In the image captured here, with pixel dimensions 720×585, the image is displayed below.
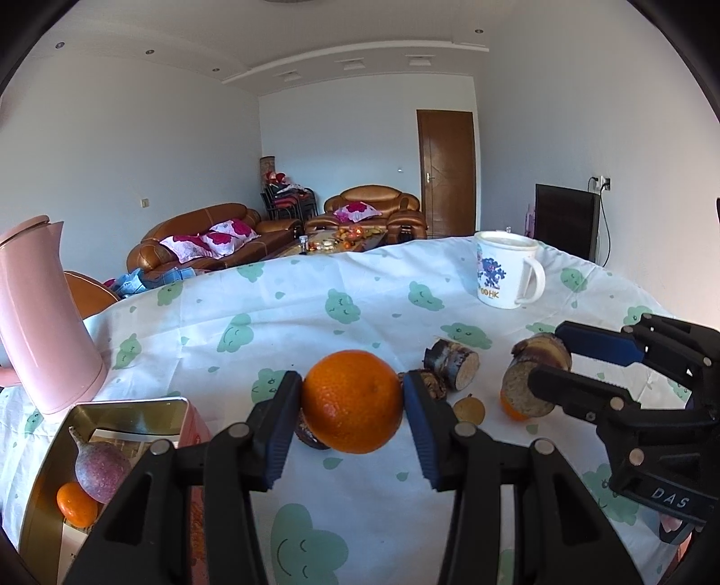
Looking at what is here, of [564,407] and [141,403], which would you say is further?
[141,403]

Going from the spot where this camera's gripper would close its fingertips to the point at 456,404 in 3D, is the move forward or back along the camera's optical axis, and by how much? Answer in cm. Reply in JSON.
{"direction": "forward", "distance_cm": 5.2}

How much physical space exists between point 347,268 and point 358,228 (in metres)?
1.781

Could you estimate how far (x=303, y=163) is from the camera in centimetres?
395.6

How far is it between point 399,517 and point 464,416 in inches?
3.37

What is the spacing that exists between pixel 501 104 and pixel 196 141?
3779 millimetres

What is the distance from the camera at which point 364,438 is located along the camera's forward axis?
9.9cm

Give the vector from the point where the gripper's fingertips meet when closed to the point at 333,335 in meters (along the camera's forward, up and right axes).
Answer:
(0.182, 0.004, -0.022)

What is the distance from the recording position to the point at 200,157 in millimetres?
2666

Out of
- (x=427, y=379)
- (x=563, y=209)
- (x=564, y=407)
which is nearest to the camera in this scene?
(x=564, y=407)

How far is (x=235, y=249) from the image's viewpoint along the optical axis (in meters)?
2.430

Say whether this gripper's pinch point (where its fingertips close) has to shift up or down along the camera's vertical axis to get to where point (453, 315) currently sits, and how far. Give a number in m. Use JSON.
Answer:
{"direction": "up", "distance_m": 0.025}

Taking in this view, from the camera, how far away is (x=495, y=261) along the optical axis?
0.328m

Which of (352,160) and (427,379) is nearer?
(427,379)

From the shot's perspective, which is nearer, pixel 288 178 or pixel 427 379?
pixel 427 379

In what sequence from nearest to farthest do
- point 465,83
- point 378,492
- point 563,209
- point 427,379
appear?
point 378,492
point 427,379
point 563,209
point 465,83

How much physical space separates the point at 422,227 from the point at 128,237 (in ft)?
10.594

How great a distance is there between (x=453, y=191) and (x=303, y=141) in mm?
2507

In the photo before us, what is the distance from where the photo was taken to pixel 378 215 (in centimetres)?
335.8

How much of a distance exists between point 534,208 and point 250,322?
7.257 feet

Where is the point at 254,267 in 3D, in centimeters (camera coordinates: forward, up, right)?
(38.4, 5.9, -14.3)

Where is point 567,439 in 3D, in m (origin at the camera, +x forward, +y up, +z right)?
(0.148, -0.104, 0.169)

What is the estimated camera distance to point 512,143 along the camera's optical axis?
7.698 feet

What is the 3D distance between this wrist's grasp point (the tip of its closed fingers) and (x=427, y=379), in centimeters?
9.5

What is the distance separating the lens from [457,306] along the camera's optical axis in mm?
368

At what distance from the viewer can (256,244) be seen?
2654mm

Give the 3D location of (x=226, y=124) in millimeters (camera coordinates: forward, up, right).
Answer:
(2993, 2617, -1799)
